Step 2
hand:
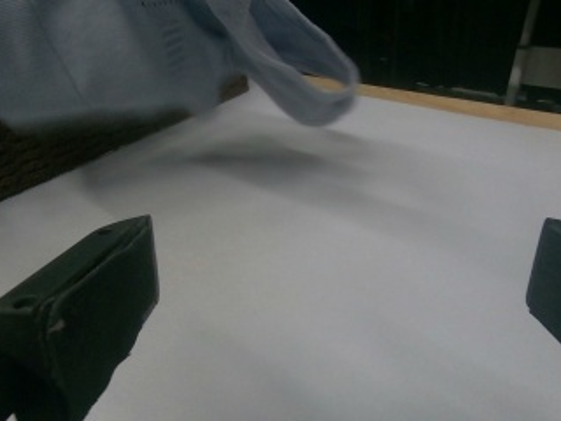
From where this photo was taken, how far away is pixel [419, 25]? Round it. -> About 72 inches
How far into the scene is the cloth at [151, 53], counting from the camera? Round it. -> About 11 inches
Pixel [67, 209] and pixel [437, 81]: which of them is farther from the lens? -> Pixel [437, 81]
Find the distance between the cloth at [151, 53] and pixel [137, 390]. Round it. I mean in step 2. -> About 9 inches
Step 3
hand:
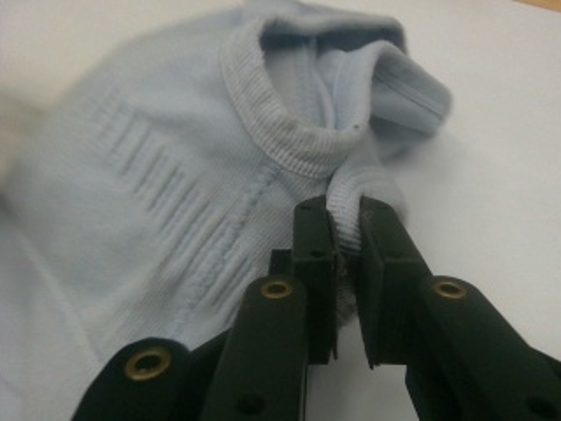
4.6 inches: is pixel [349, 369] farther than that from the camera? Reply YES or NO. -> YES
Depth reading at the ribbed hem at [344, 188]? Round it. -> About 5 inches
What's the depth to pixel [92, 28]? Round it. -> About 12 inches
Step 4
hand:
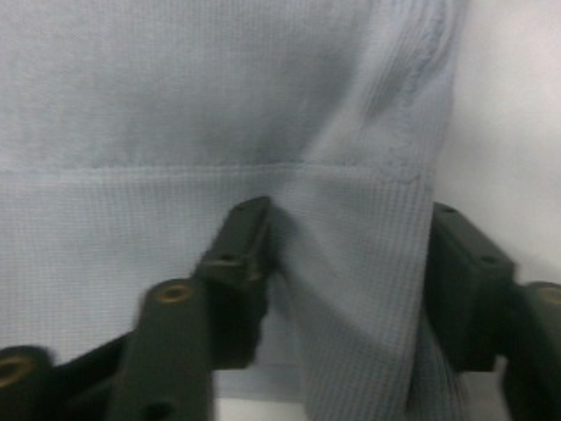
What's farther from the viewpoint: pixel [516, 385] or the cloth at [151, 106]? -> The cloth at [151, 106]
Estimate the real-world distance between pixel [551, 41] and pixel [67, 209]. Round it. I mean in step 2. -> About 70 inches
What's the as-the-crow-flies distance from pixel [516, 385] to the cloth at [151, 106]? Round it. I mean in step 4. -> About 5 inches
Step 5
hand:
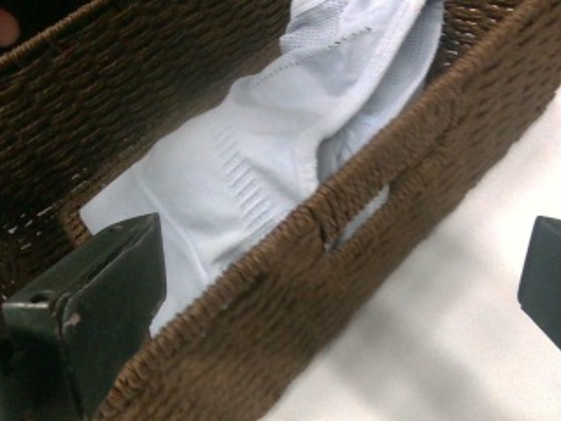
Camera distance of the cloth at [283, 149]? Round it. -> About 9 inches
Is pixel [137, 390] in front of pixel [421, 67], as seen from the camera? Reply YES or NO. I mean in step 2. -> YES
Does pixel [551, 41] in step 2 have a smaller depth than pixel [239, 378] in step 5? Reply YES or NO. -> NO
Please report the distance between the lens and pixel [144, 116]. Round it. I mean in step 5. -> About 14 inches
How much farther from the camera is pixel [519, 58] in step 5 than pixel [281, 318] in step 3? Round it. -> 5 inches
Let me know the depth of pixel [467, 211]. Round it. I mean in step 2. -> About 11 inches
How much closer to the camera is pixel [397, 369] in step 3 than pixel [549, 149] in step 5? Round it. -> 4 inches
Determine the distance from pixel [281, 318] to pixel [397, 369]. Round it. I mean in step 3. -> About 5 inches
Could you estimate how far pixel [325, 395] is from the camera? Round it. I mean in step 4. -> About 3 inches
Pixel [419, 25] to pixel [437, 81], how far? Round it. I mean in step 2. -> About 14 inches
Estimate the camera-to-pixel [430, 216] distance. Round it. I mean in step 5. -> About 9 inches
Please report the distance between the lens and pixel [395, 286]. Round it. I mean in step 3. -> About 3 inches
